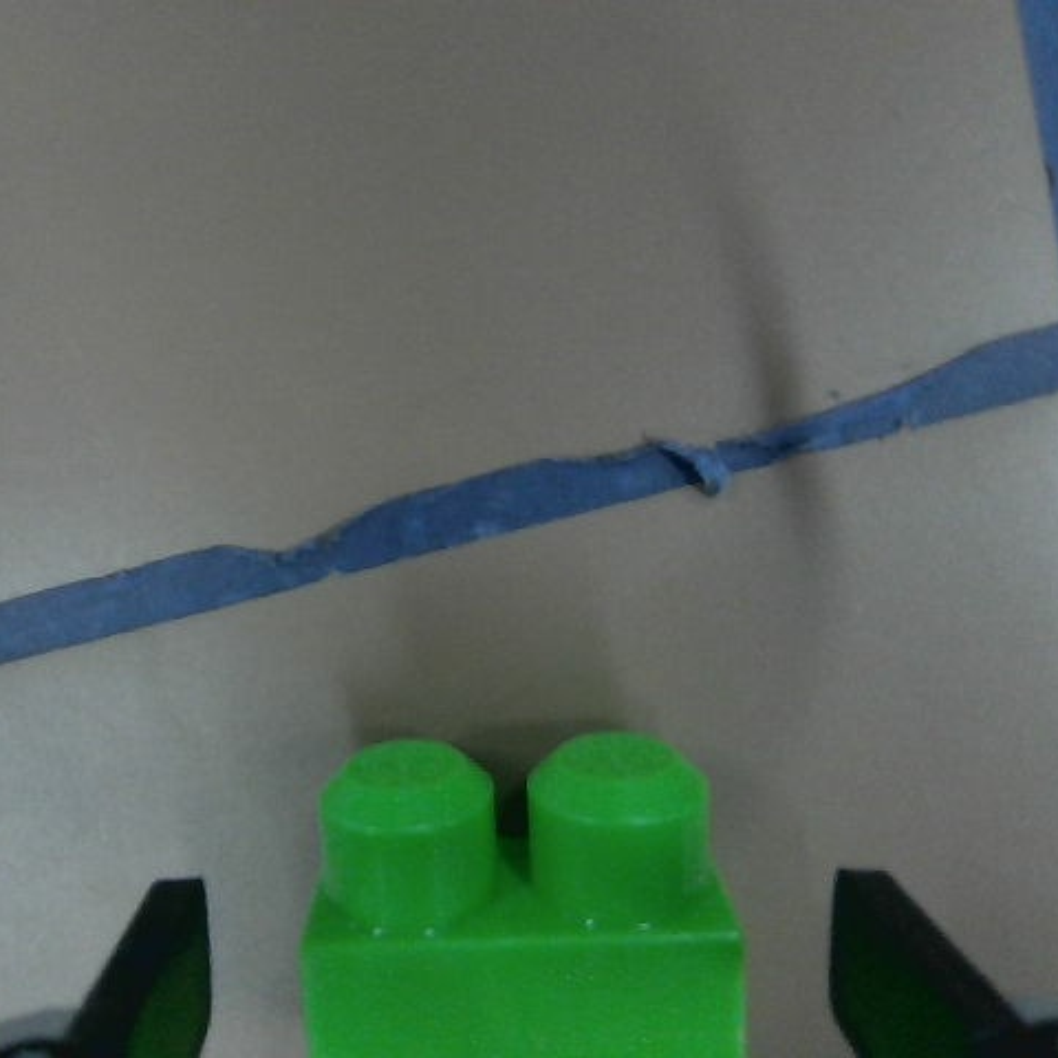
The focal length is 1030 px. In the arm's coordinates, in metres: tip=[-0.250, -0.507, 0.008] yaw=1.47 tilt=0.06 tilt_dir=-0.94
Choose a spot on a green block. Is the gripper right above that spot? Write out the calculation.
Green block: at (583, 937)
Where the gripper would land: (514, 898)
Offset right in the image ≈ 0.009 m
Offset up in the image ≈ 0.003 m
Image right, in the arm's axes = (cos(yaw), sin(yaw)) = (cos(1.47), sin(1.47)) = (0.101, 0.995)
Image up, in the arm's axes = (-sin(yaw), cos(yaw)) = (-0.995, 0.101)
Move = offset right × image right + offset up × image up = 0.009 × (0.101, 0.995) + 0.003 × (-0.995, 0.101) = (-0.002, 0.009) m
Target = tip + move = (-0.250, -0.507) + (-0.002, 0.009) = (-0.252, -0.498) m
Length of the move = √((-0.002)² + 0.009²) = 0.009 m
Lined up (within 0.02 m)? 0.009 < 0.02, so yes
